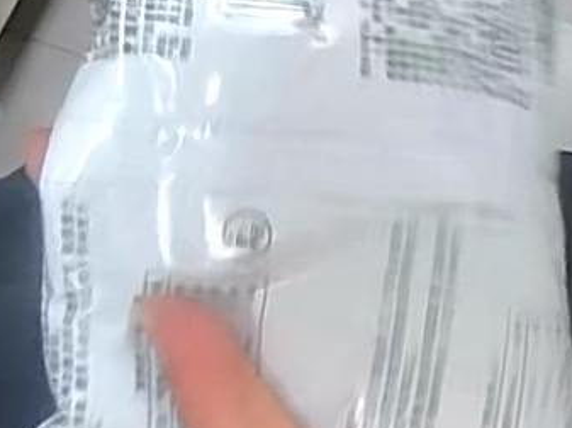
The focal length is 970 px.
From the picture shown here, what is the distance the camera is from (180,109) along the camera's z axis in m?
0.193

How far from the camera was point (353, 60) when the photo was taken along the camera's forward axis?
20.0cm

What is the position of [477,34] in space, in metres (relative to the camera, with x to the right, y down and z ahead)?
(0.042, -0.040, 0.214)

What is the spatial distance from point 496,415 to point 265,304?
0.051m

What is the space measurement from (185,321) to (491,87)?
8.2cm

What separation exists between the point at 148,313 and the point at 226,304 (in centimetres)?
1.7

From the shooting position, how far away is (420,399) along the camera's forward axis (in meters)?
0.193

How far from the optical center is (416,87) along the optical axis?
20.2 cm

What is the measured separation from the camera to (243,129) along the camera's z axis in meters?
0.195

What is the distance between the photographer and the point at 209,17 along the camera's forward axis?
0.196 metres

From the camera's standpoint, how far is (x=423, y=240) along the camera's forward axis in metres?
0.197

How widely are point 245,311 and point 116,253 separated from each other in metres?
0.029

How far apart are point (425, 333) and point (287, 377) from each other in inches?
1.20

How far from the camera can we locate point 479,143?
0.205 m

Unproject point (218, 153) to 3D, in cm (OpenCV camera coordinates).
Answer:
(-1.4, -1.2, 19.5)

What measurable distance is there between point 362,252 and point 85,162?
2.30 inches

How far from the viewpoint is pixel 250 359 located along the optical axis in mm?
201

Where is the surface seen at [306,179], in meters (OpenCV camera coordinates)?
(0.004, -0.007, 0.197)
